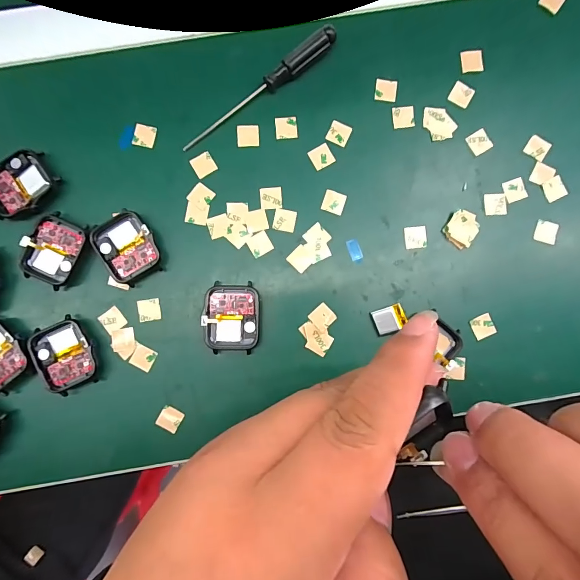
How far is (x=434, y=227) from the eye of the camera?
0.831 feet

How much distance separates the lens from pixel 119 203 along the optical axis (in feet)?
0.828

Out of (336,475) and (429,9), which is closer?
(336,475)

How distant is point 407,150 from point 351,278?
102 millimetres

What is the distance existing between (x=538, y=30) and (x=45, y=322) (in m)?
0.415

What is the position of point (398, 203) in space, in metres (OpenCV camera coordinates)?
(0.078, -0.063, 0.255)

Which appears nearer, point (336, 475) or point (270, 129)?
point (336, 475)

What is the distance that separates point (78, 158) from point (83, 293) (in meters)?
0.098

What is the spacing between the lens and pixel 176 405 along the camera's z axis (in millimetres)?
246

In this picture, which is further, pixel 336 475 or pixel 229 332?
pixel 229 332

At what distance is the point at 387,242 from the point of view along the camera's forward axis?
254mm

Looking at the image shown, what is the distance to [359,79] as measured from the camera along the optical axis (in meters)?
0.257

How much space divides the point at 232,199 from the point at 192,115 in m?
0.067

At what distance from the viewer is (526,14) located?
0.262m

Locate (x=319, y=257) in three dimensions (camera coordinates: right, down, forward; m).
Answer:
(0.021, -0.024, 0.252)

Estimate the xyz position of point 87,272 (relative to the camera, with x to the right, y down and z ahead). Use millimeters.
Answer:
(-142, -12, 247)

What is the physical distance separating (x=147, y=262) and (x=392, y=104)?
20.9 centimetres

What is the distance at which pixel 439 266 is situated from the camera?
25.3 cm

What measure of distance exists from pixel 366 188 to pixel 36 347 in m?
0.252

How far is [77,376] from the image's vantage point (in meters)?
0.239

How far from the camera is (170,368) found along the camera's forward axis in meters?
0.249
